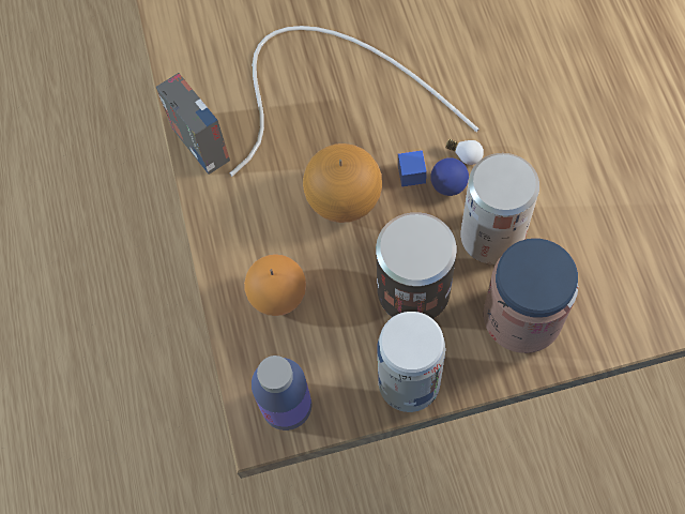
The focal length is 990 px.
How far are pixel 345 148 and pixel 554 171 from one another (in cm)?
23.2

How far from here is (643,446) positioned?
5.372ft

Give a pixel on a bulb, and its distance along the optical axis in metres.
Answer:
(467, 150), 1.036 metres

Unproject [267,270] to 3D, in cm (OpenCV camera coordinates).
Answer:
(-7.3, 1.3, 95.8)

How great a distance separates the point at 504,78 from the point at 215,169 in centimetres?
33.6

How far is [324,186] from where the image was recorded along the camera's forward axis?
97.7 cm

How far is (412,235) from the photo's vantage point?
90.6cm

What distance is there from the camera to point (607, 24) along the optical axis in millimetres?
1122

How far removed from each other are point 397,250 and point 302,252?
15.4 cm

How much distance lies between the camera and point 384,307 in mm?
983

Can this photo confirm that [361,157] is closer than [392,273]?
No

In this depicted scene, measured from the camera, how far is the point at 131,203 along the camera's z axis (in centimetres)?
186.4

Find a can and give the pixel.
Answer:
[498, 206]

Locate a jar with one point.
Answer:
[530,295]

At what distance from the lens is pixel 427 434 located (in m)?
1.66

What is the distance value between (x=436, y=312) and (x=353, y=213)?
129mm

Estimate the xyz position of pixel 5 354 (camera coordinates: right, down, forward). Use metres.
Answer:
(-0.589, 0.171, 1.755)

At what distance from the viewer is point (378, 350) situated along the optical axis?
2.829 ft

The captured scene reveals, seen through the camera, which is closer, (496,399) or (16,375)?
(496,399)

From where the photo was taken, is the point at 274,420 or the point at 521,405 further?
the point at 521,405
